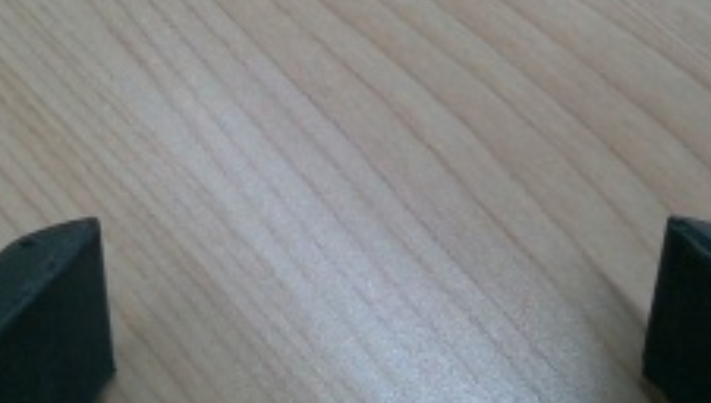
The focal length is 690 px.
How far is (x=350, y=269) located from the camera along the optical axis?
0.110 m

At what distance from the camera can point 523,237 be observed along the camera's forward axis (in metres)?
0.115

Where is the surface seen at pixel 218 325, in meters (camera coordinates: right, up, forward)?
(-0.021, -0.019, 0.104)

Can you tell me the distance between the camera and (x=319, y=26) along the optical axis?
0.443 feet

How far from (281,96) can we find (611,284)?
0.215 ft

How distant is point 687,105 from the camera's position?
0.129m

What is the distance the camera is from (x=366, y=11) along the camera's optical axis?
5.41 inches

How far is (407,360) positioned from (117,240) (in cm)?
5.1

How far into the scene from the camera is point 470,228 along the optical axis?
115 millimetres

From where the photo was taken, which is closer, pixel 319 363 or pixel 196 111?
pixel 319 363

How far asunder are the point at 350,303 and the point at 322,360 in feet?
0.033

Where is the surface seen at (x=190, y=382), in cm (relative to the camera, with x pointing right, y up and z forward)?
(-2.5, -2.7, 10.0)

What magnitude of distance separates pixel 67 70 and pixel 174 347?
0.195ft

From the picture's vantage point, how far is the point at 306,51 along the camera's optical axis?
13.2cm

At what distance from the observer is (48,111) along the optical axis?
0.122m

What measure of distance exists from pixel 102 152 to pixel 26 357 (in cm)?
5.8

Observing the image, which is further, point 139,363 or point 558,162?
point 558,162

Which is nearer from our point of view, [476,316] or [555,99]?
[476,316]

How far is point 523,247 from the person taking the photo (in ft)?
0.373

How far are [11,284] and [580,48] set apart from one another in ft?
0.360

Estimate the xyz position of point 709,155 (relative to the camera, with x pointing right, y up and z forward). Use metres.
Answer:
(0.062, 0.008, 0.124)
